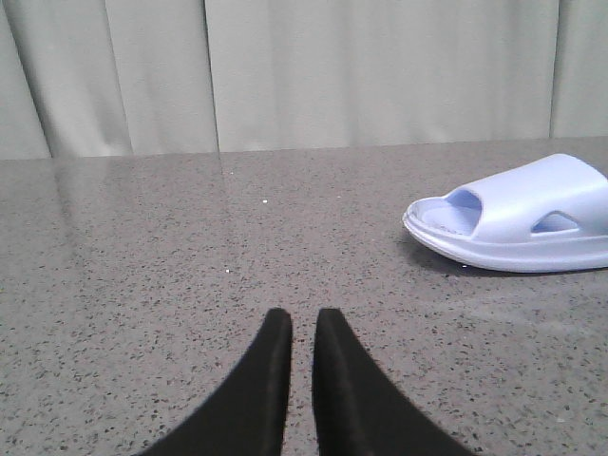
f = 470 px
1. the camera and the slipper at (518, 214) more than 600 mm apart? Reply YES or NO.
NO.
